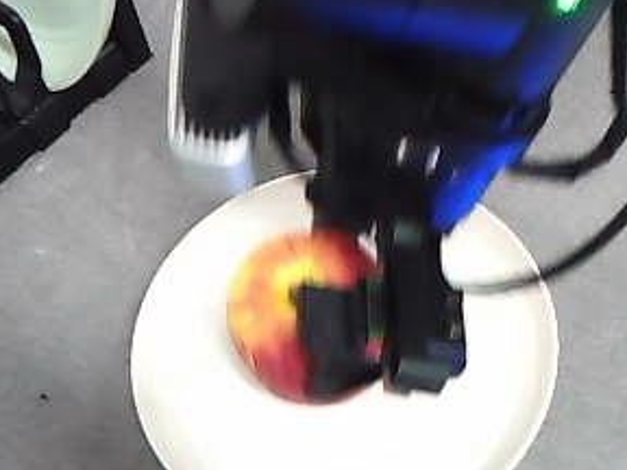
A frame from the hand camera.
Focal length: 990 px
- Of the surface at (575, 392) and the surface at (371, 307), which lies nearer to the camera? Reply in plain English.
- That would be the surface at (371, 307).
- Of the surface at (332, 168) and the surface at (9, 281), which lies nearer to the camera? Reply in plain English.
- That would be the surface at (332, 168).
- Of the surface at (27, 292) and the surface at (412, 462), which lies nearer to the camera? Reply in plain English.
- That would be the surface at (412, 462).
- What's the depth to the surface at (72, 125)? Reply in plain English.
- I'd estimate 58.3cm.
